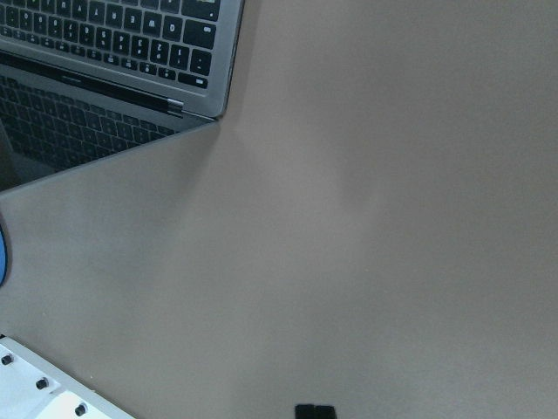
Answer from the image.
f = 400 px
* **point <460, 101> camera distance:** 23 centimeters
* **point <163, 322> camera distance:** 37 centimeters
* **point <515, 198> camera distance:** 23 centimeters
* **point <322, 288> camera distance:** 30 centimeters
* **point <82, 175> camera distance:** 38 centimeters
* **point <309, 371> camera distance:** 32 centimeters
